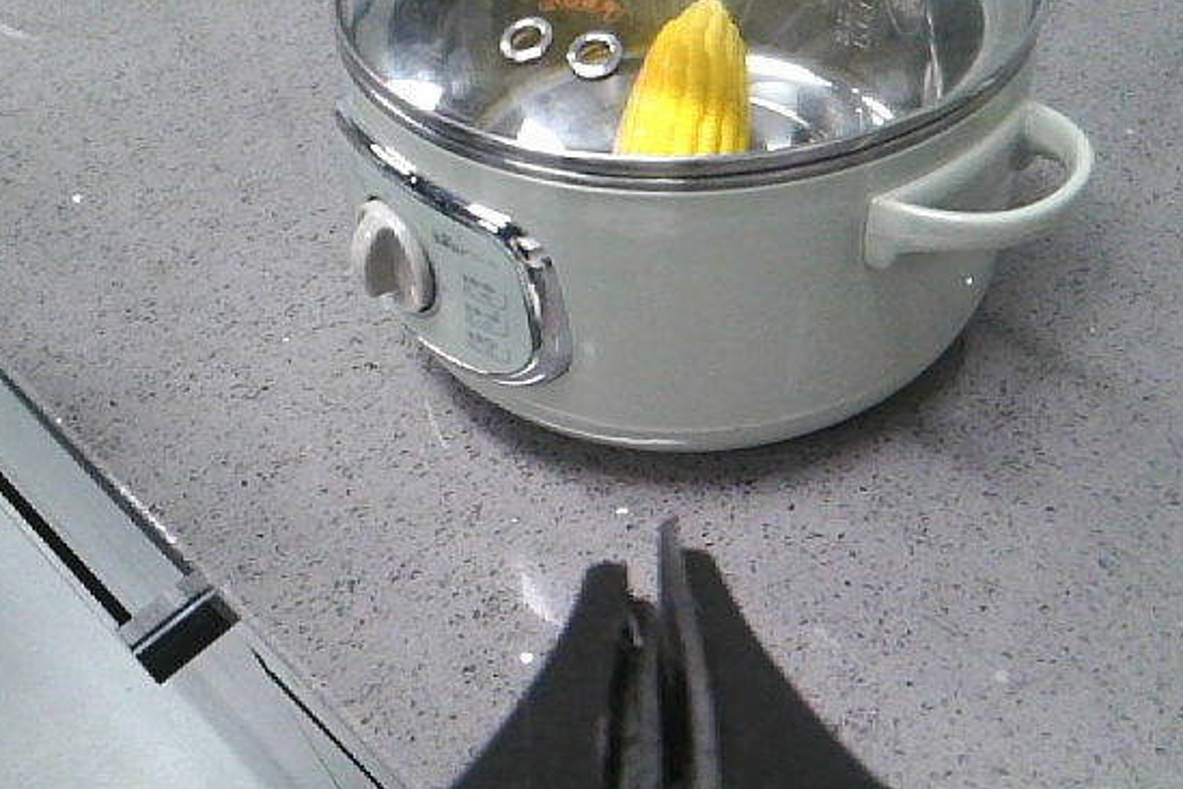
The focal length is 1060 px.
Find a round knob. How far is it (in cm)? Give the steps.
Location: (393, 268)
Edge pixels: (359, 225), (428, 308)
Size in the image = √((428 − 359)² + (308 − 225)²) = 108 px
Real size ≈ 3.5 cm
Distance = focal length × real size ÷ size in the image = 1060 × 3.5 ÷ 108 = 34.4 cm
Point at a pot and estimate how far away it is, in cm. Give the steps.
Location: (748, 296)
Edge pixels: (350, 155), (1091, 155)
Size in the image = 1091 − 350 = 741 px
Real size ≈ 22.8 cm
Distance = focal length × real size ÷ size in the image = 1060 × 22.8 ÷ 741 = 32.6 cm
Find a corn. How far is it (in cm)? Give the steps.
Location: (690, 95)
Edge pixels: (638, 76), (746, 76)
Size in the image = 746 − 638 = 108 px
Real size ≈ 4.2 cm
Distance = focal length × real size ÷ size in the image = 1060 × 4.2 ÷ 108 = 41.2 cm
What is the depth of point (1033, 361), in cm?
42.2
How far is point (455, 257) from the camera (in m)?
0.324
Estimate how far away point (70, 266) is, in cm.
48.9
